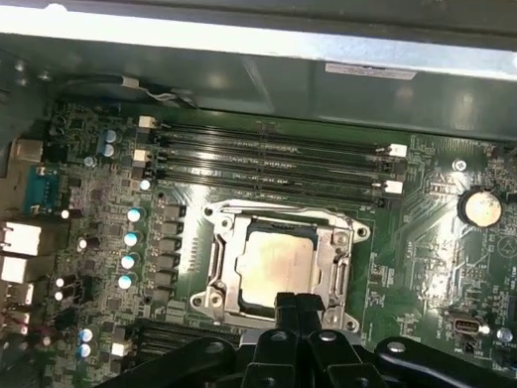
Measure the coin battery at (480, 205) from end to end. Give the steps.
True size ≈ 2.3 cm
Opposite edges: (474, 226), (486, 188)
Size in the image = √((486 − 474)² + (226 − 188)²) = 40 px
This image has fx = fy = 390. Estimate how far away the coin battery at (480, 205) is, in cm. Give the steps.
Distance = focal length × true size / size in the image = 390 × 2.3 / 40 = 22.4 cm
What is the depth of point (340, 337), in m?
0.116
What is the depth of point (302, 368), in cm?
11.0
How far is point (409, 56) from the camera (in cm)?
9.3
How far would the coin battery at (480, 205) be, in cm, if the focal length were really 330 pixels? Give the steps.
Distance = focal length × true size / size in the image = 330 × 2.3 / 40 = 19.0 cm
